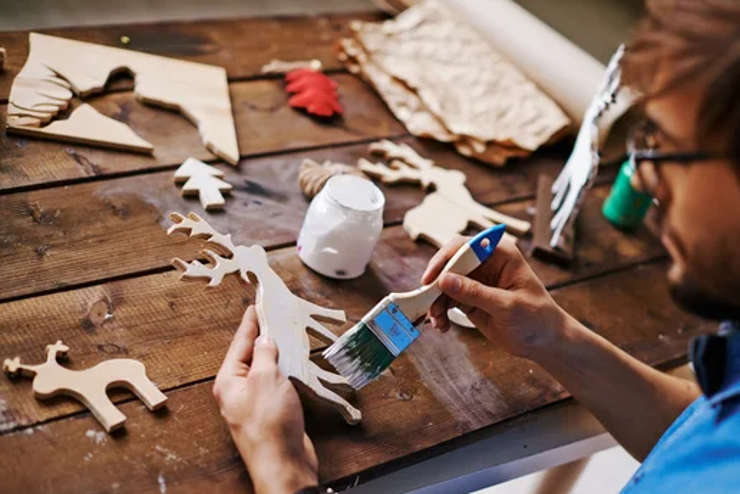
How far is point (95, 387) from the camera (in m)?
0.860
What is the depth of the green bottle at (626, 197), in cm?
150.2
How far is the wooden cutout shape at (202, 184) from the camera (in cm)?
119.6
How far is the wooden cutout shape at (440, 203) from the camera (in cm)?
137.9
